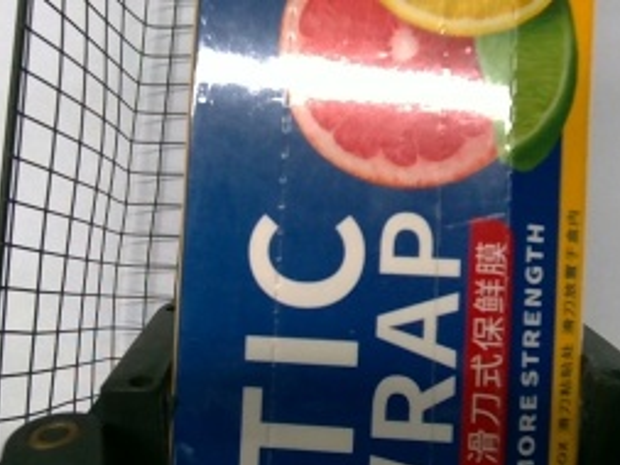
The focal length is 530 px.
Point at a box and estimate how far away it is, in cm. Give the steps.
Location: (385, 238)
Opposite edges: (180, 285), (579, 300)
Apparent size = √((579 - 180)² + (300 - 285)²) = 399 px
True size ≈ 4.4 cm
Distance from the camera = focal length × true size / apparent size = 530 × 4.4 / 399 = 5.8 cm
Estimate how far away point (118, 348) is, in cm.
22.6
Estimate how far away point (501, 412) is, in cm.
5.8
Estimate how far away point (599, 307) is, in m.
0.184
